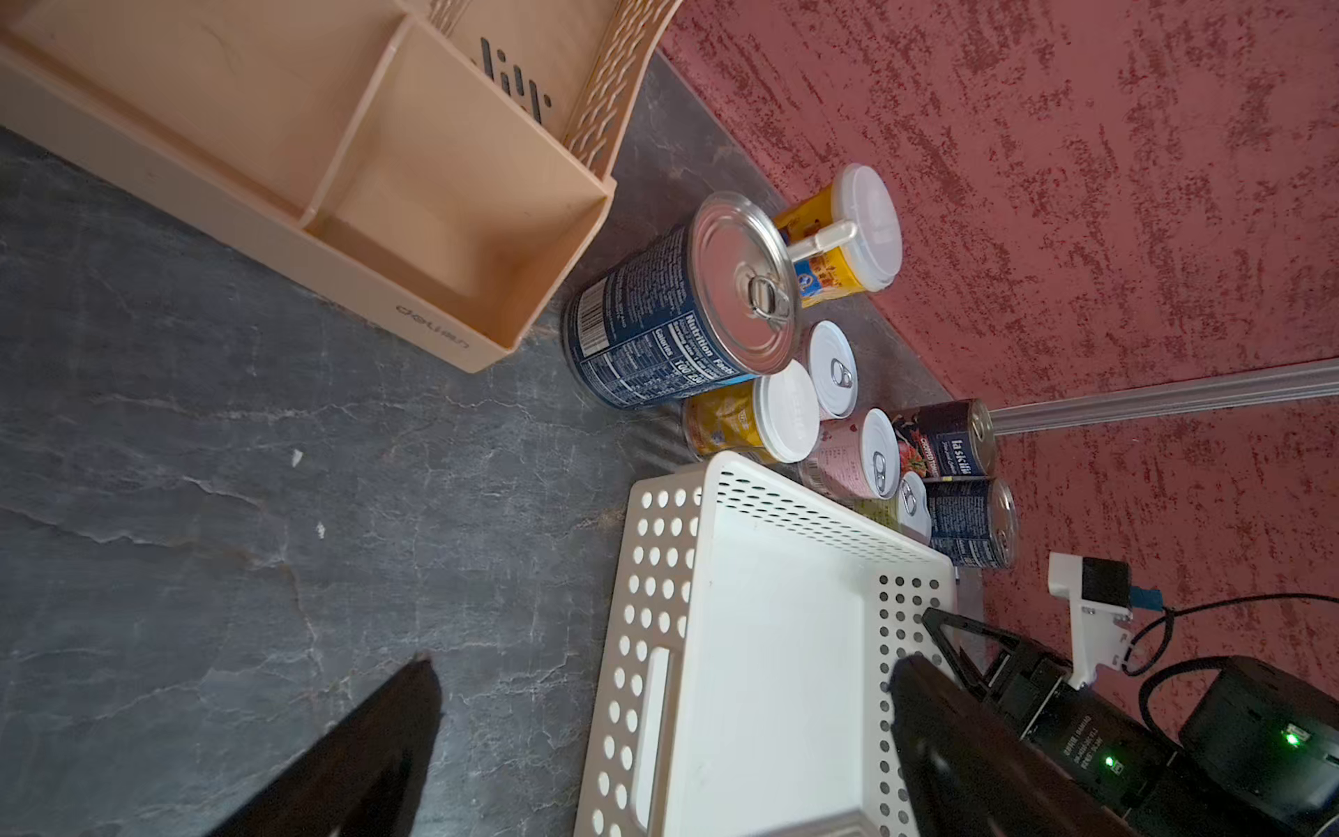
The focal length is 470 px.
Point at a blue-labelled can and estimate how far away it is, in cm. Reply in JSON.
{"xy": [685, 323], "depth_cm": 21.4}
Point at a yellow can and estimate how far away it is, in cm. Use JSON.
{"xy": [858, 268], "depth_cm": 25.9}
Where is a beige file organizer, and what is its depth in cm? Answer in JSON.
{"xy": [369, 97], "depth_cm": 15.3}
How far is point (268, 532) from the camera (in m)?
0.181
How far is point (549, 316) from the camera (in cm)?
28.2
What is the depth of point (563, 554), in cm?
26.4
